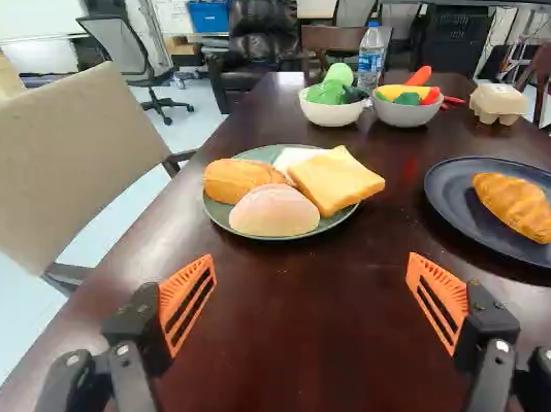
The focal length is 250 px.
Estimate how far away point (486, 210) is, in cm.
36.7
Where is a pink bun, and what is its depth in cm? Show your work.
Pixel: (273, 210)
Endpoints: (231, 210), (318, 210)
Apparent size = 318 − 231 = 87 px
True size ≈ 10.8 cm
Distance = focal length × true size ÷ apparent size = 250 × 10.8 ÷ 87 = 31.0 cm
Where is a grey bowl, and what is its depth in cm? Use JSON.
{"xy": [404, 115], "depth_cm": 56.1}
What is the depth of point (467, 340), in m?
0.113
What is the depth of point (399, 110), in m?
0.554
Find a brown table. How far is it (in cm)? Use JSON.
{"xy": [312, 357], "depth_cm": 22.1}
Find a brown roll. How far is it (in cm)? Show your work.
Pixel: (241, 177)
Endpoints: (203, 181), (287, 181)
Apparent size = 287 − 203 = 84 px
True size ≈ 12.1 cm
Distance = focal length × true size ÷ apparent size = 250 × 12.1 ÷ 84 = 36.0 cm
